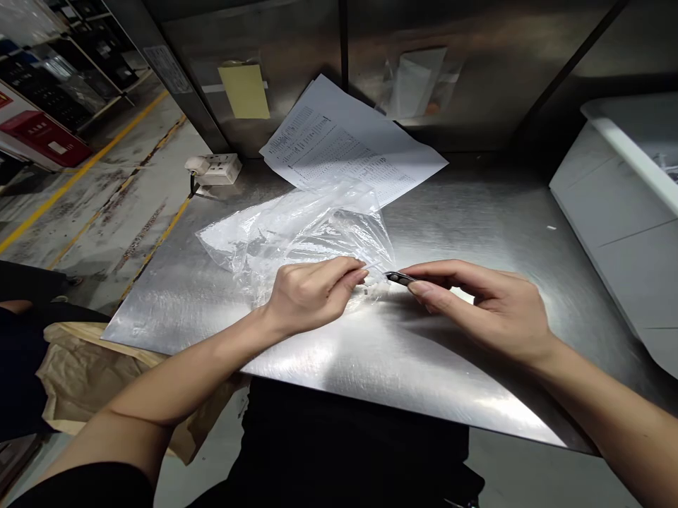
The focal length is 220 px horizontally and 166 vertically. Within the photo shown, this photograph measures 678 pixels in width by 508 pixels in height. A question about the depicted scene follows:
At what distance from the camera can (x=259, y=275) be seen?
12.97 inches

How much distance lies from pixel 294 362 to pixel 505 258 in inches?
13.38

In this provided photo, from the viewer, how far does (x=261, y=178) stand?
0.46 m

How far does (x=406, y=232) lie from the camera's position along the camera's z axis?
376 mm

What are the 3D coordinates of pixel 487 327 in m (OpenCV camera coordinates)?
(0.113, 0.075, 0.199)

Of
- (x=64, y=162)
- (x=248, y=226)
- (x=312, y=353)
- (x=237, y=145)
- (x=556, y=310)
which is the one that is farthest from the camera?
(x=64, y=162)

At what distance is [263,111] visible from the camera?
0.36 m

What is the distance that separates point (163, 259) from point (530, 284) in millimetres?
494

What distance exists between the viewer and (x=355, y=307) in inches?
12.17

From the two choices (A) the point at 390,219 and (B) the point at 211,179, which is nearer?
(A) the point at 390,219

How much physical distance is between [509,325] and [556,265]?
8.56 inches

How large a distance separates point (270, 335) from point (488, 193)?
1.456 ft

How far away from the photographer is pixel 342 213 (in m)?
0.36

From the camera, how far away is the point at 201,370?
8.59 inches

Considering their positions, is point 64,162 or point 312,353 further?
point 64,162

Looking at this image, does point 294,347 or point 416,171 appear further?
point 416,171

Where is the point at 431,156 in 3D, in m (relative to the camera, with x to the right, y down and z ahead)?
(0.161, -0.232, 0.427)

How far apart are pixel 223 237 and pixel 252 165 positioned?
0.848 ft

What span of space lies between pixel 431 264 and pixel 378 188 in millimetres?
269

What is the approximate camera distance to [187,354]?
0.759ft

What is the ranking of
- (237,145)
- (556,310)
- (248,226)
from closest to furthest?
(556,310), (248,226), (237,145)

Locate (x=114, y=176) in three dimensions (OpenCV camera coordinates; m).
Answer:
(-2.121, -0.973, 1.692)

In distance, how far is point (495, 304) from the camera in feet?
0.68
